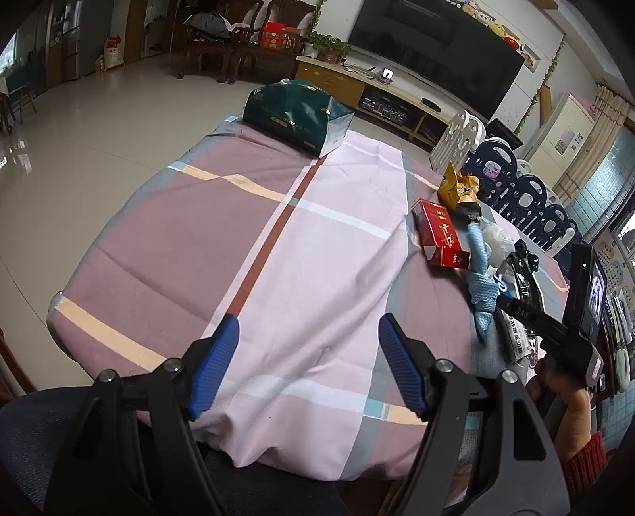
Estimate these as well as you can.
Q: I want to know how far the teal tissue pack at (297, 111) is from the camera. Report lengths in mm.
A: 318 mm
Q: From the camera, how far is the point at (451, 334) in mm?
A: 221 mm
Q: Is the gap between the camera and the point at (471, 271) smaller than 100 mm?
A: no
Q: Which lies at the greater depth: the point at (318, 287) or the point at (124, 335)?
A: the point at (318, 287)
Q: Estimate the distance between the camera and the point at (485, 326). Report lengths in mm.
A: 229 mm
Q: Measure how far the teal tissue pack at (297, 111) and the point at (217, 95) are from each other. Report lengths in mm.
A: 1854 mm
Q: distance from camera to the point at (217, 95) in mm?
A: 1608 mm
